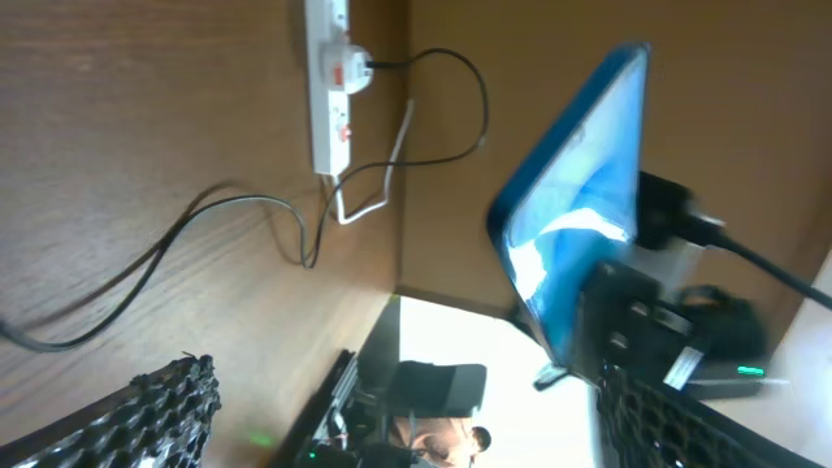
For the jaws to reach the slim blue-screened phone, they need to travel 5.0 cm to the right, 1.6 cm up and 6.1 cm forward.
The lateral correction needed for the white elongated power strip is to the left.
To be level with the white elongated power strip, the gripper must still advance 43.0 cm.
